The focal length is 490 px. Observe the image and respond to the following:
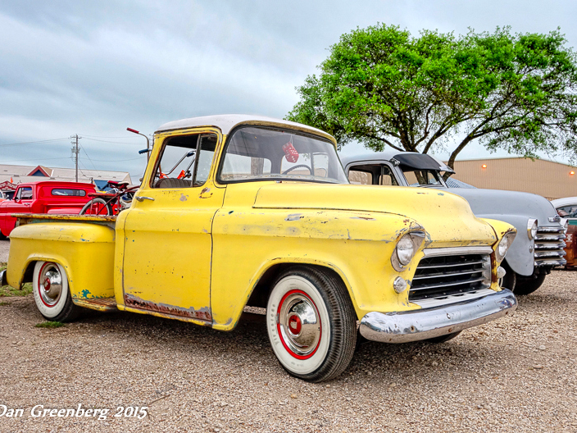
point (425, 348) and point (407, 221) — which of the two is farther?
point (425, 348)

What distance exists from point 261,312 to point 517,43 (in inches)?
697

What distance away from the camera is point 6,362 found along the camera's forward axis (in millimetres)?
3666

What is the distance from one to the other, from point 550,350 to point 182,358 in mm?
3081

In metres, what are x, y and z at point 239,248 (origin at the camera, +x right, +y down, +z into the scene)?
(-0.35, 0.23, 3.51)

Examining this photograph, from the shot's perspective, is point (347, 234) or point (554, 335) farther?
point (554, 335)

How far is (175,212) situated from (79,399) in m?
1.57

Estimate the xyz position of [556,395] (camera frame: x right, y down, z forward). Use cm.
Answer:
(171, 115, 315)

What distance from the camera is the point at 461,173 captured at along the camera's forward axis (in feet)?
120

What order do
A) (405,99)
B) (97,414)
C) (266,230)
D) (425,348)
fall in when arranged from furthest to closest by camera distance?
(405,99) > (425,348) > (266,230) > (97,414)

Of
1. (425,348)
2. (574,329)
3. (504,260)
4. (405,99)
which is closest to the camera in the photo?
(425,348)

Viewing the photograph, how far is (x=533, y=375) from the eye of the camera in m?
3.55

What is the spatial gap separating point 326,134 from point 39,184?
11731 mm

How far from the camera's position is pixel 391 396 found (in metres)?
3.09

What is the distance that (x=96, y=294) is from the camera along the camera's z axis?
15.0 ft

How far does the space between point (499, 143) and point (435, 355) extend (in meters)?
19.0

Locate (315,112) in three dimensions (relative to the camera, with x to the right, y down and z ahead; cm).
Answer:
(116, -439, 2081)

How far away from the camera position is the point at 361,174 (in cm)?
732

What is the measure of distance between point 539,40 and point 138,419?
67.5 ft

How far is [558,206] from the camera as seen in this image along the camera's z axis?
11.4 metres

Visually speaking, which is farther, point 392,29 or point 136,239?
point 392,29

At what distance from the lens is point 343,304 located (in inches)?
120

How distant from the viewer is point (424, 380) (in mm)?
3371
